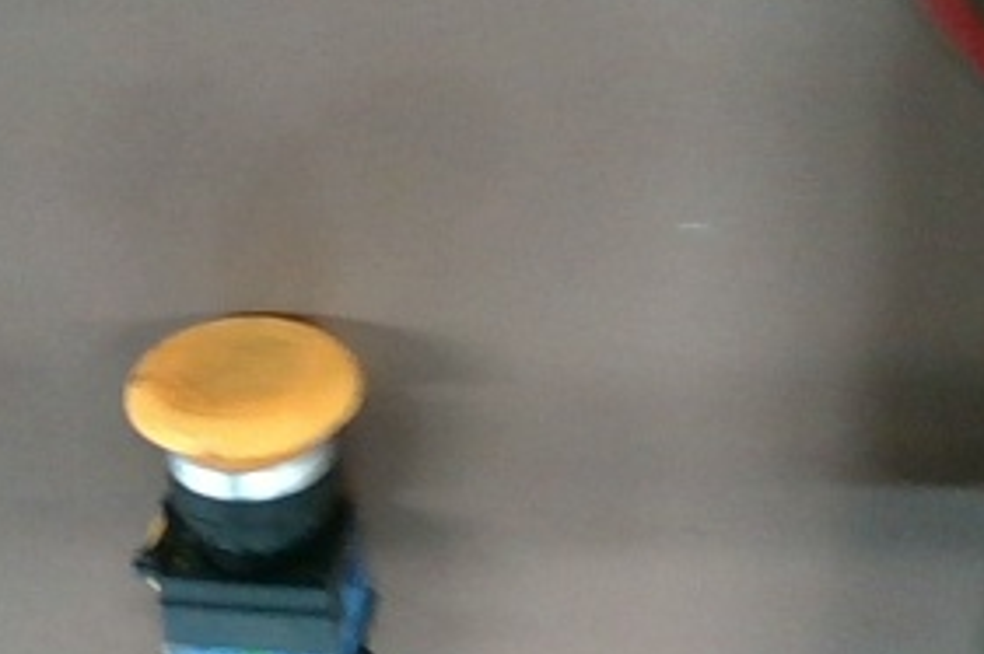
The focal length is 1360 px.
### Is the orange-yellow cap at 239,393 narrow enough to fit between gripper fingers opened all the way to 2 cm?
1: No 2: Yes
1

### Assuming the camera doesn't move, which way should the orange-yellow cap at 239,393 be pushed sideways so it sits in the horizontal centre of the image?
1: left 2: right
2

